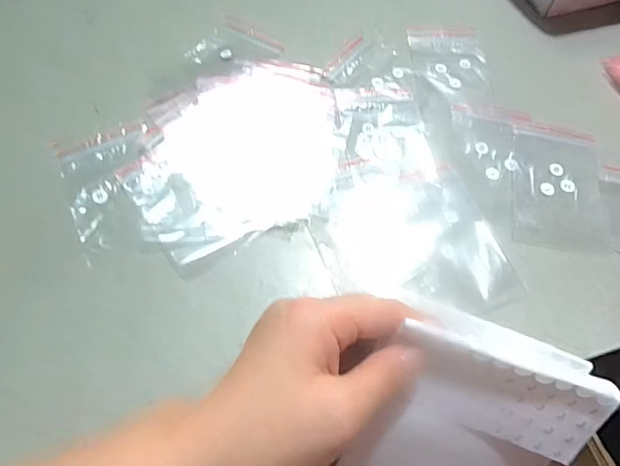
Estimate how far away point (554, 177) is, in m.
0.341
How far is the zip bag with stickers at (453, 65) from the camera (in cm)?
40.8
